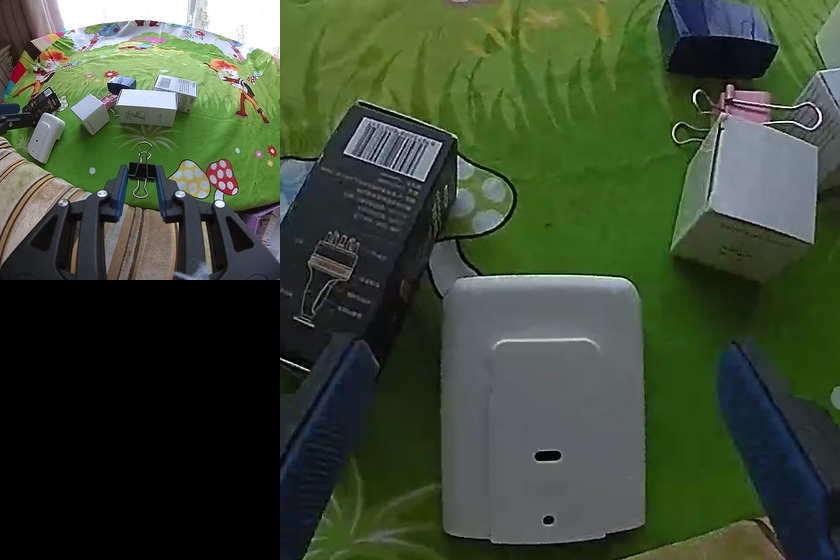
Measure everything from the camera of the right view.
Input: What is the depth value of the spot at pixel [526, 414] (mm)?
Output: Close to 163 mm.
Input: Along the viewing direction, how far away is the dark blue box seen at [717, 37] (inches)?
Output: The depth is 8.6 in.
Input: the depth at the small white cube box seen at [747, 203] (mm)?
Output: 175 mm, roughly.
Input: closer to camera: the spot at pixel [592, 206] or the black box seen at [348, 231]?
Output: The nearer one is the black box seen at [348, 231].
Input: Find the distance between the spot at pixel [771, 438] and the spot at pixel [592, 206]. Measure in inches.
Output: It's about 5.4 in.
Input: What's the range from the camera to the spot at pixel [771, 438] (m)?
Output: Depth: 0.090 m.
